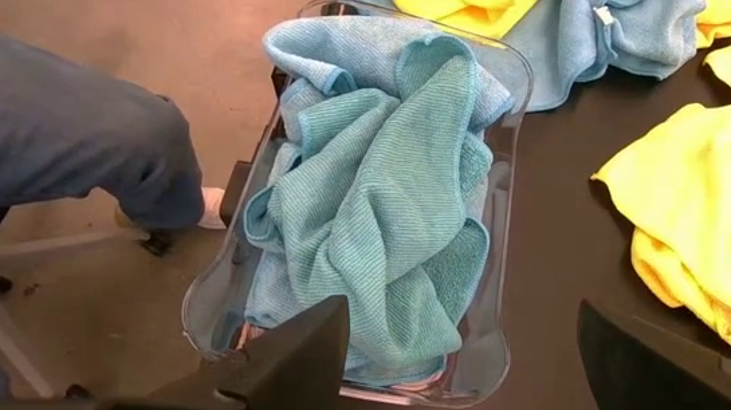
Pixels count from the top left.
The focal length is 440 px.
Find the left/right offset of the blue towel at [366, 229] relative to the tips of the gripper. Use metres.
left by 0.042
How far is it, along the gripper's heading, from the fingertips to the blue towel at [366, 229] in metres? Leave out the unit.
0.110
